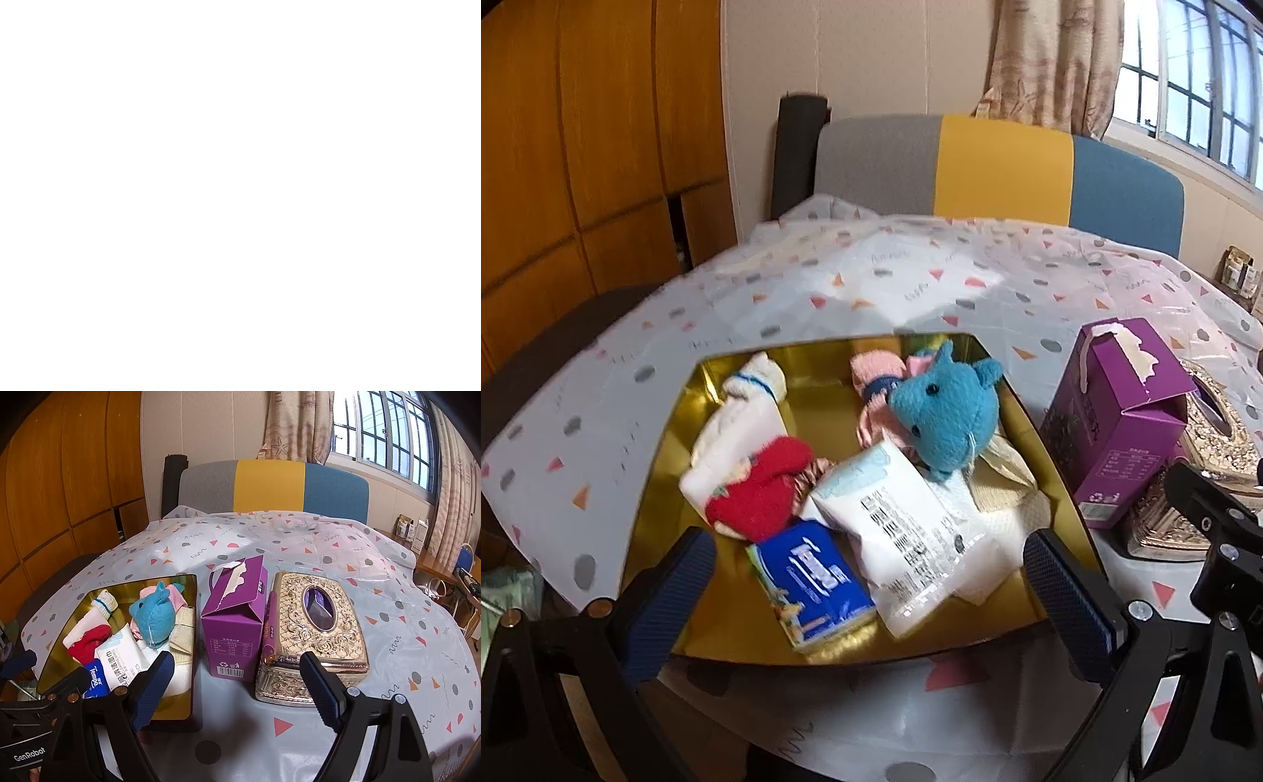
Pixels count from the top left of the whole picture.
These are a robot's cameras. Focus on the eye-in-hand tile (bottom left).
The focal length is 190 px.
the ornate gold tissue box near (315,631) depth value (millimetres) = 180
shallower of the purple carton near (236,619) and the patterned tablecloth near (300,535) = purple carton
the spot at (126,650) distance from lens (millimetres) = 221
